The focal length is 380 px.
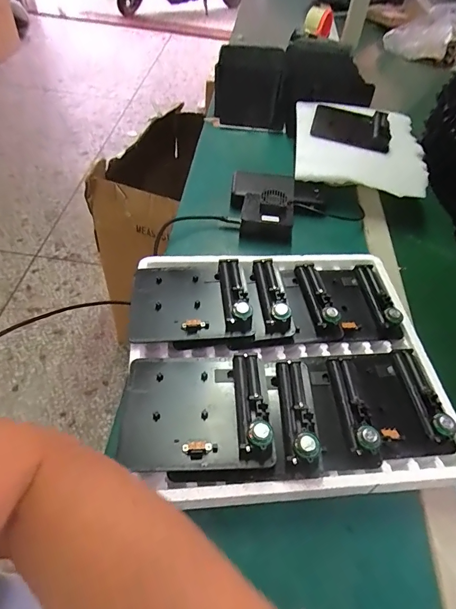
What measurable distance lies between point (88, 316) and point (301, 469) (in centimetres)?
115.7

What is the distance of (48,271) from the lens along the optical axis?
1437mm

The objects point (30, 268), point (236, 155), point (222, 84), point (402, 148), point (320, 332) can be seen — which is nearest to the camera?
point (320, 332)

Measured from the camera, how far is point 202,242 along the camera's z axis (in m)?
0.571

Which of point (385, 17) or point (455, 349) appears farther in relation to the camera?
point (385, 17)

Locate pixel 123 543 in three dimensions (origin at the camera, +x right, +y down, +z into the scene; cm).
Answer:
(-5.1, 11.6, 18.4)

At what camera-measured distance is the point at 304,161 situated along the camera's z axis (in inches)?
24.89

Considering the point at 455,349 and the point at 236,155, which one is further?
the point at 236,155

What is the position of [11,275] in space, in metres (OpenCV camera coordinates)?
(-0.794, -0.108, 1.385)

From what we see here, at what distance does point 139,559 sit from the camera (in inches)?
7.06

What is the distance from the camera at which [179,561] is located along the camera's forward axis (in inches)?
7.27

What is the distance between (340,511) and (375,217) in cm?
45.3

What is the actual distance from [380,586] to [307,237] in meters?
0.437

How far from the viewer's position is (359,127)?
674mm

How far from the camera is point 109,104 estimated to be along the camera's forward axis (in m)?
2.409

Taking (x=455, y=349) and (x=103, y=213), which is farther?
(x=103, y=213)

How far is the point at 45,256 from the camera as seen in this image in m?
1.489

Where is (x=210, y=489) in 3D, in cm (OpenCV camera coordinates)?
(-1.4, 15.5, 31.6)

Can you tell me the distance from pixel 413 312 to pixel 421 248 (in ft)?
0.477

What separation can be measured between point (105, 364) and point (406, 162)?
3.412ft

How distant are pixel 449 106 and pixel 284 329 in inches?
24.68

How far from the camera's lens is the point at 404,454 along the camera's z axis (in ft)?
1.152

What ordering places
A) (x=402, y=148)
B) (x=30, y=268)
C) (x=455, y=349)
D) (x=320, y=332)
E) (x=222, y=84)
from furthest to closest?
1. (x=30, y=268)
2. (x=222, y=84)
3. (x=402, y=148)
4. (x=455, y=349)
5. (x=320, y=332)
